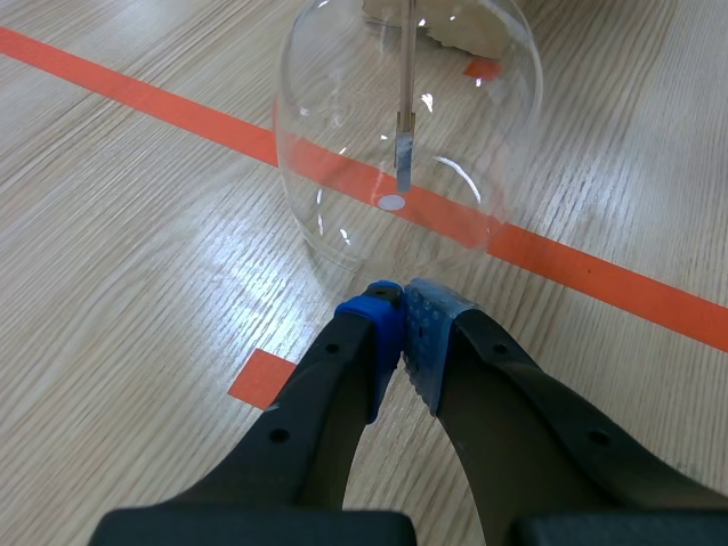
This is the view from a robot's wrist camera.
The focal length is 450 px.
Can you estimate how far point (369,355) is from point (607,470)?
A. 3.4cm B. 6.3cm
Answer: B
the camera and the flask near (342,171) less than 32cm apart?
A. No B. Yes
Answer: B
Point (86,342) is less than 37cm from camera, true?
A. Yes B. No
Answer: A
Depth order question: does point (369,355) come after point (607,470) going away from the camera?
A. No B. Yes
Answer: B
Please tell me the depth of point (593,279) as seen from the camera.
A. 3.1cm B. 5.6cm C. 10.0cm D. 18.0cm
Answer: D
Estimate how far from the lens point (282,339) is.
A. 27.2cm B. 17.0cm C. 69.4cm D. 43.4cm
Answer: B
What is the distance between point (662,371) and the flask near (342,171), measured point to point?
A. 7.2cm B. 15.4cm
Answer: B
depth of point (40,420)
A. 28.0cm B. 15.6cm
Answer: B
